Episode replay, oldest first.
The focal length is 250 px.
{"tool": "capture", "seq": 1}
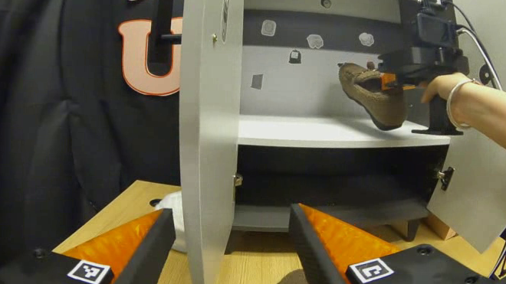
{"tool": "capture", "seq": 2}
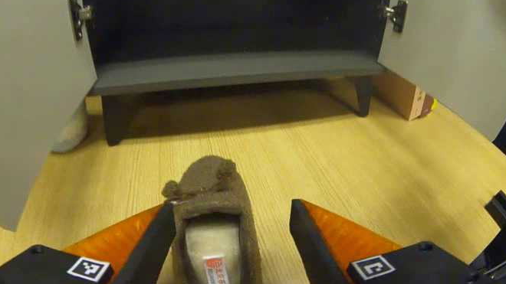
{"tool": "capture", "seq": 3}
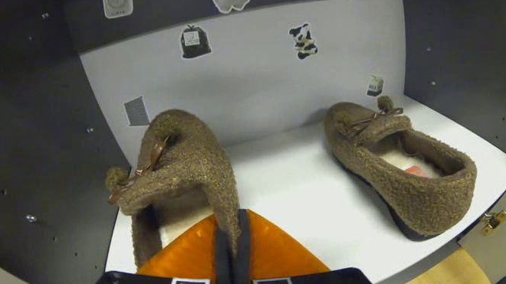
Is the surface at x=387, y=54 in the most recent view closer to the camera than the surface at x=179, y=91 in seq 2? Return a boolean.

true

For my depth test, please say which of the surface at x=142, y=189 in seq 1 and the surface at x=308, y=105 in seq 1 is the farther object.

the surface at x=142, y=189 in seq 1

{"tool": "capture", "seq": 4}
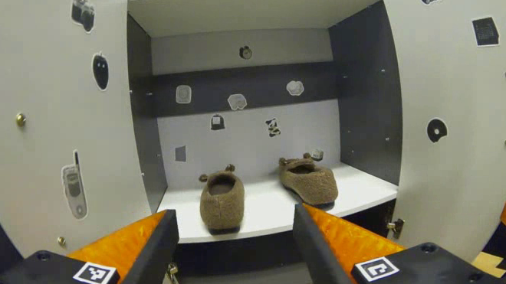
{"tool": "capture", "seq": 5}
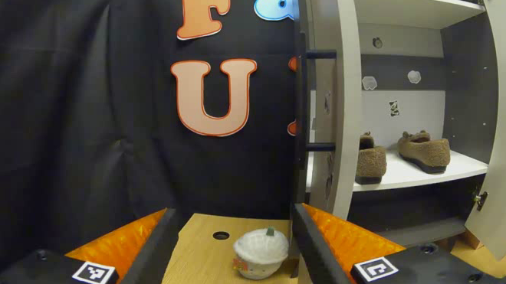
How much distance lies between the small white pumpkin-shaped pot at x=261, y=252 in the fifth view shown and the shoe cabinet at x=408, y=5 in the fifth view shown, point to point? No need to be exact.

32 in

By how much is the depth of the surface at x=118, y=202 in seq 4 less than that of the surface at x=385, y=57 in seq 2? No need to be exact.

4 in

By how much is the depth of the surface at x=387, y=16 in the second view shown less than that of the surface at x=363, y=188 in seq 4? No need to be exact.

9 in

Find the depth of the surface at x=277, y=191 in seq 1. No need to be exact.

24 in

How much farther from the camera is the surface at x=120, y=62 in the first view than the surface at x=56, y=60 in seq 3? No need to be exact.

24 in

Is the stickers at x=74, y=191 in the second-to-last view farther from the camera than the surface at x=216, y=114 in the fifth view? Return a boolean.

false

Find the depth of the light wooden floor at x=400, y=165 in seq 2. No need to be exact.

15 in

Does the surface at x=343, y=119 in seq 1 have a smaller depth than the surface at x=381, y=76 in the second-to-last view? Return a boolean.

false

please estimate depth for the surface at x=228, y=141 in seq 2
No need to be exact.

17 in

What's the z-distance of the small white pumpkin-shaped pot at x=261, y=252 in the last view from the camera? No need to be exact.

23 in

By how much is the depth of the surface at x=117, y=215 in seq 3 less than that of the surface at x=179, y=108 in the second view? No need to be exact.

8 in

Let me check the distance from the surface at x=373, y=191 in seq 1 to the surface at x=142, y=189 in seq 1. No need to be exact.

31 in

